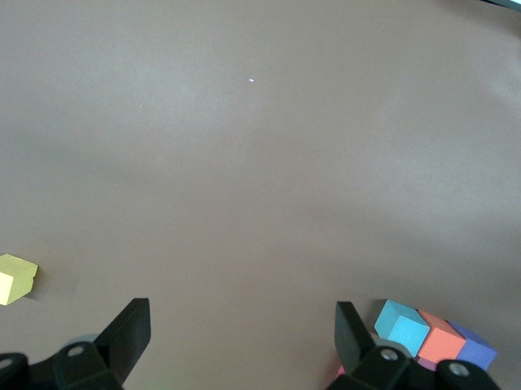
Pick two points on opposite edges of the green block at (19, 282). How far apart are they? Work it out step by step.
True span ≈ 7.4 cm
Opposite edges: (19, 257), (19, 297)
Span in pixels = 297 − 257 = 40 px
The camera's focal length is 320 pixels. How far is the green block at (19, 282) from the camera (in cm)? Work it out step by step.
Distance from the camera = focal length × true span / span in pixels = 320 × 7.4 / 40 = 59.2 cm
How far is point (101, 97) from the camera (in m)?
0.55
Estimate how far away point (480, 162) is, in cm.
54.5
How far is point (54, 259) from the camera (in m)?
0.60
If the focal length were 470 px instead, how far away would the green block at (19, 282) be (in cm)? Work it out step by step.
Distance from the camera = focal length × true span / span in pixels = 470 × 7.4 / 40 = 87.0 cm
